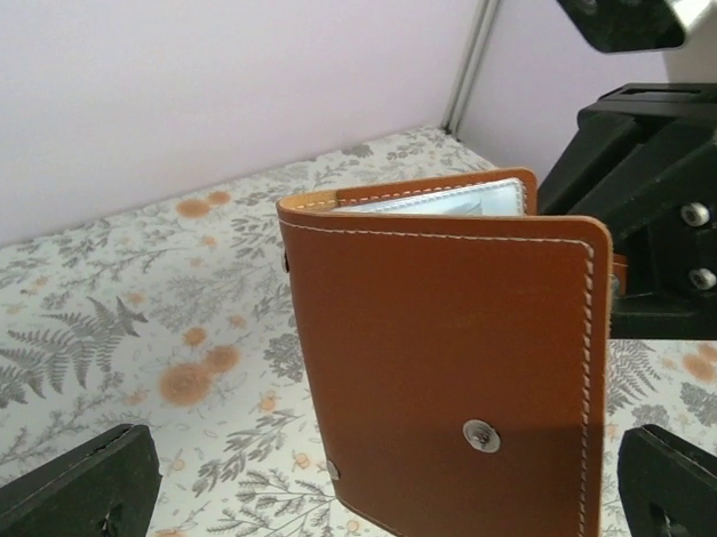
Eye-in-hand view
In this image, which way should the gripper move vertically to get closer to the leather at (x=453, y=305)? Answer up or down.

up

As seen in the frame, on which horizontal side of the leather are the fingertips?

left

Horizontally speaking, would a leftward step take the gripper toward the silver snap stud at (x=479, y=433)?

no

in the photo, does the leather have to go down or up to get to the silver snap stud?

down

